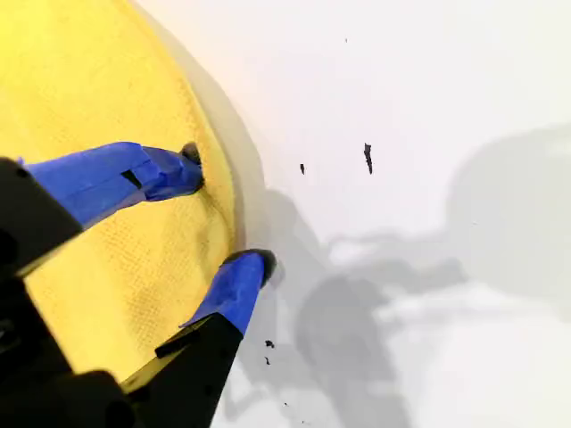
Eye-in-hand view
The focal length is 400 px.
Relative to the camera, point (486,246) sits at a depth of 5.3 in.
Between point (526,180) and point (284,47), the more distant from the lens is point (284,47).
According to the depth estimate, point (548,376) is 5.3 in from the camera.
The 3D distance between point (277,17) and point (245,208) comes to 2.9 in.
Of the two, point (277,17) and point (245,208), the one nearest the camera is point (277,17).
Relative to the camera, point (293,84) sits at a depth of 5.8 in.
